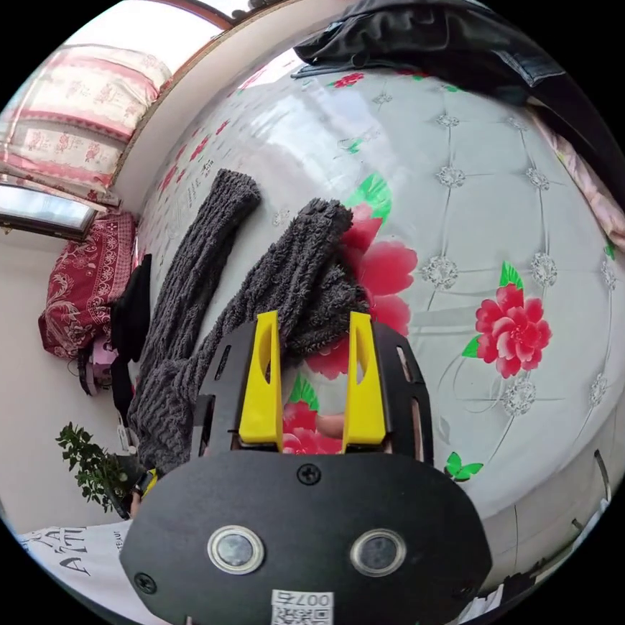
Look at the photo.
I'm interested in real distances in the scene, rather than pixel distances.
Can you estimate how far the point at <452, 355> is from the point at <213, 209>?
43.6 cm

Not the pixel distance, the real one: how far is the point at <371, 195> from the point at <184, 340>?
About 36.7 cm, straight-line.

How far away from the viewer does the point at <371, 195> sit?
That's 19.1 cm.

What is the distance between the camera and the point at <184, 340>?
The point at <184, 340> sits about 31.9 cm away.

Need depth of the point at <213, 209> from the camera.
Looks like 33.9 cm.

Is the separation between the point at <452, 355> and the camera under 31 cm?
yep

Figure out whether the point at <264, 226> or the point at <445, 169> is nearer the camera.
That would be the point at <445, 169>.

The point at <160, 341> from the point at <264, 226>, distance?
They're about 35.0 cm apart.

